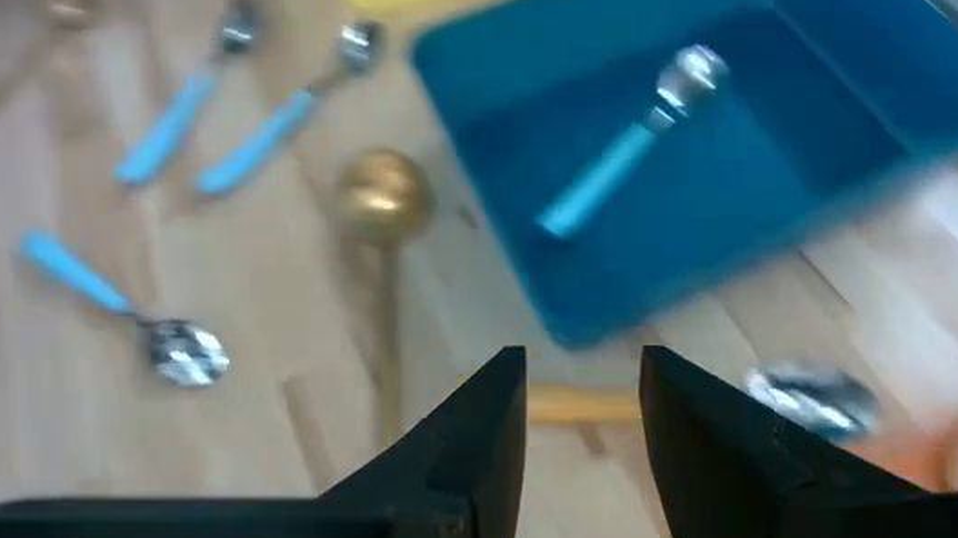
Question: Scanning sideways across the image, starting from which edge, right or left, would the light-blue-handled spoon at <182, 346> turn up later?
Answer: right

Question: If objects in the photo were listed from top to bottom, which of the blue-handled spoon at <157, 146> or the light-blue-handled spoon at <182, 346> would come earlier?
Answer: the blue-handled spoon

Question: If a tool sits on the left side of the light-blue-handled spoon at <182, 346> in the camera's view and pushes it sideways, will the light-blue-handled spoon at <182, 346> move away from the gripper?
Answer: no

